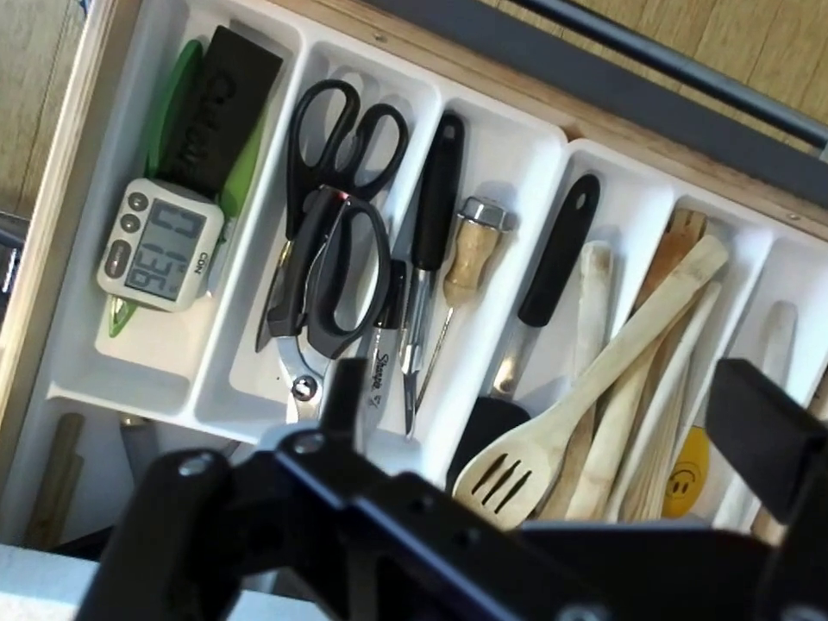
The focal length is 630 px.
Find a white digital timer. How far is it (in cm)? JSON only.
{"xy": [165, 234], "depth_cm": 41.8}
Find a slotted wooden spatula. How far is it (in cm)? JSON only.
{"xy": [505, 479], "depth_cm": 47.5}
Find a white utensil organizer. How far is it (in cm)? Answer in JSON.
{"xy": [180, 373], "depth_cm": 46.9}
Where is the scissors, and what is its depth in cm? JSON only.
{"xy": [329, 173], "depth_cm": 43.7}
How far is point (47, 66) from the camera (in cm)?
111.7
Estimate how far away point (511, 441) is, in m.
0.47
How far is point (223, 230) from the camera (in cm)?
44.7
